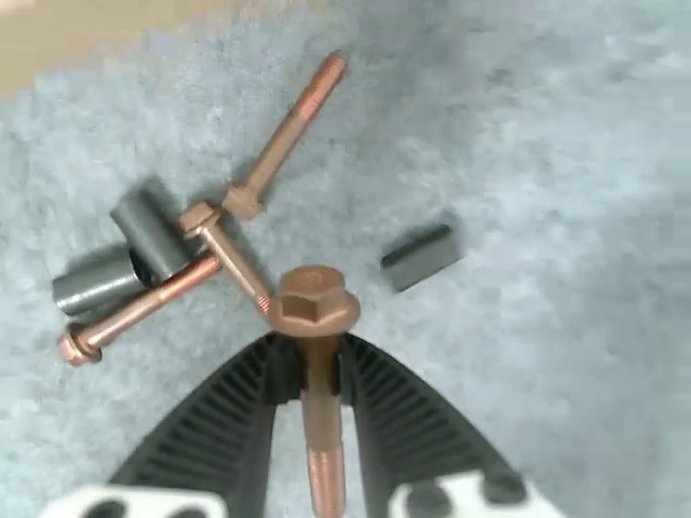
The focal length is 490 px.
How far away does the surface at (197, 131) sit from the point where this was shot?
[1] 2.0 inches
[2] 4.0 inches
[3] 8.0 inches
[4] 15.9 inches
=> [3] 8.0 inches
What's the distance to the surface at (68, 219) from the camera position?
[1] 8.0 inches
[2] 15.1 inches
=> [1] 8.0 inches
Check: the copper bolt located at (314, 303) nearer than 7 inches to camera?
[1] No
[2] Yes
=> [2] Yes
What's the depth to the surface at (212, 308)?
[1] 8.7 inches
[2] 18.3 inches
=> [1] 8.7 inches
